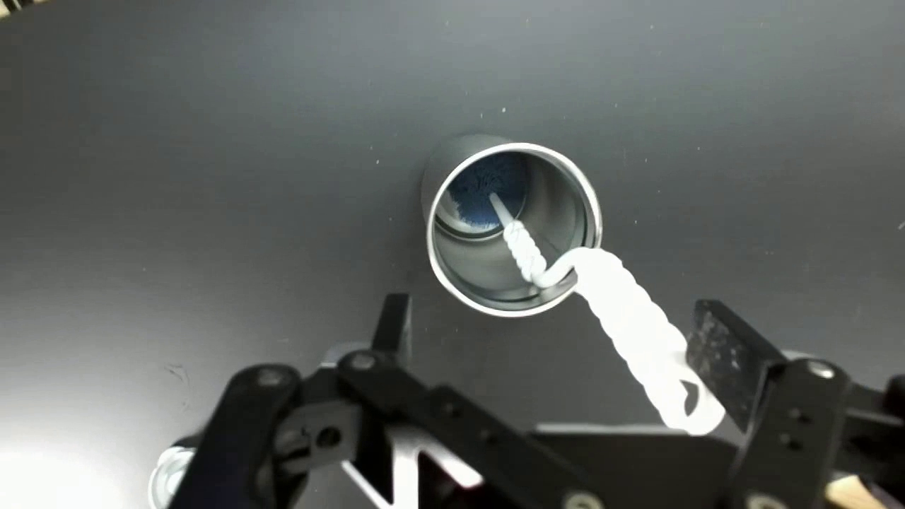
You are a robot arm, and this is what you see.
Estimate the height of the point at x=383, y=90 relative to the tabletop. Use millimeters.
0

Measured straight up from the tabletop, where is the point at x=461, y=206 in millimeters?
29

